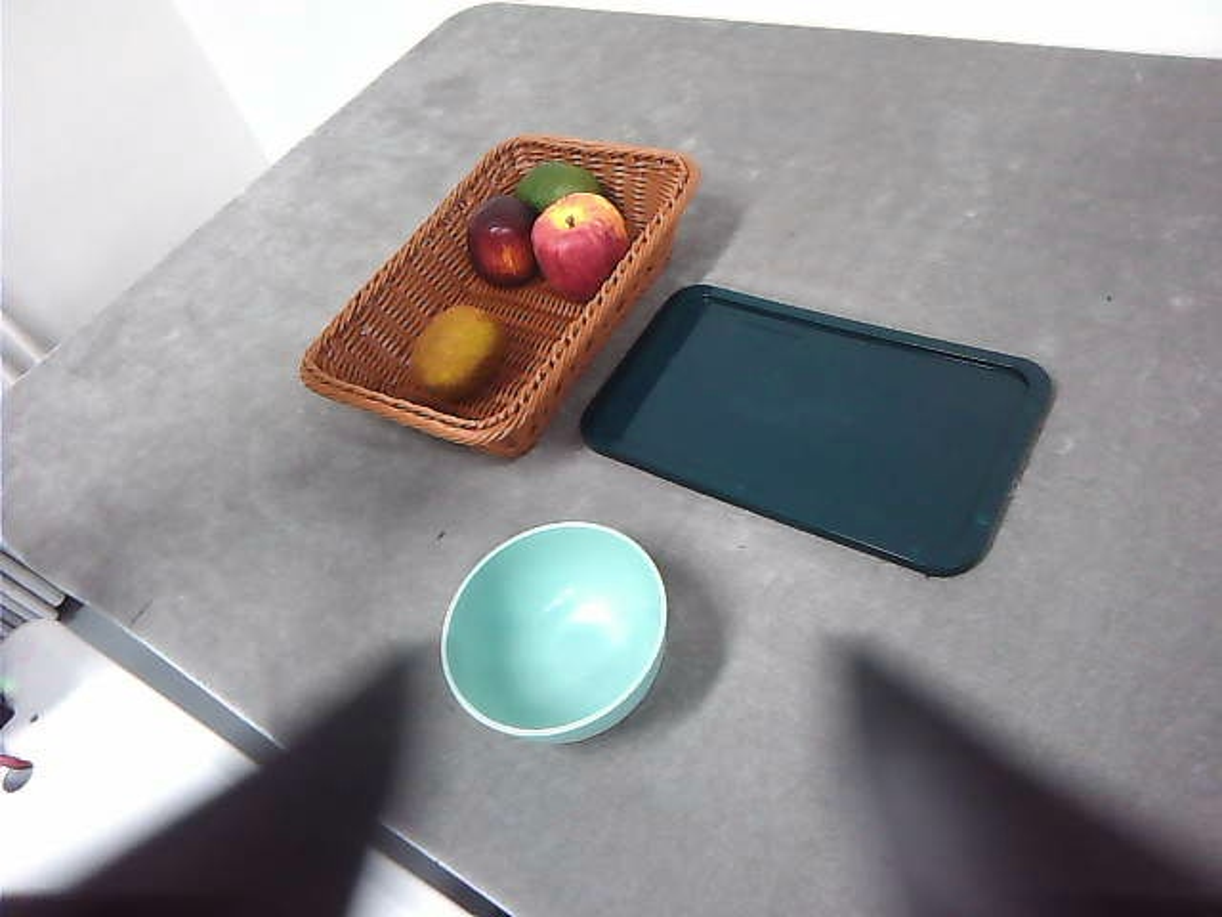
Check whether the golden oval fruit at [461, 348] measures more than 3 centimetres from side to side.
yep
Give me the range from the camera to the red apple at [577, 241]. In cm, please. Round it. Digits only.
61
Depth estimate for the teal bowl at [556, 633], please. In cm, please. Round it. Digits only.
48
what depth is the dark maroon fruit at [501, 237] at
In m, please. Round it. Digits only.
0.65
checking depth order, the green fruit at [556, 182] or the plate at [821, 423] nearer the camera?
plate
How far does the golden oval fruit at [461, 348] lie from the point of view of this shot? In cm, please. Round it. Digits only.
61
